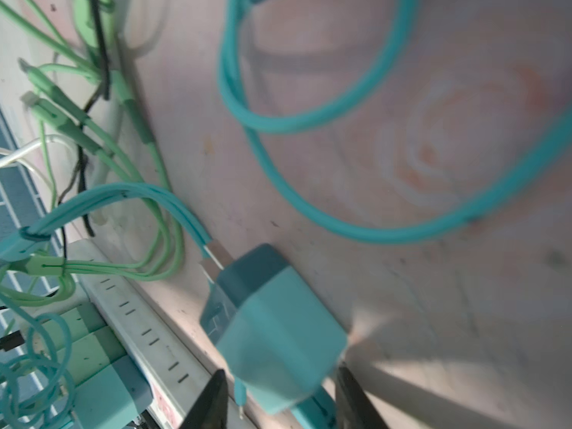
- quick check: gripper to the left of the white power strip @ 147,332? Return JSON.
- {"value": false}
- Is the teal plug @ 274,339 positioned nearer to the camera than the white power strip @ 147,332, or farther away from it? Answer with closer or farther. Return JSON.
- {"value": "closer"}
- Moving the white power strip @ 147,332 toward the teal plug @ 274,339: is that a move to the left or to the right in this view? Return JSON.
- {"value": "right"}
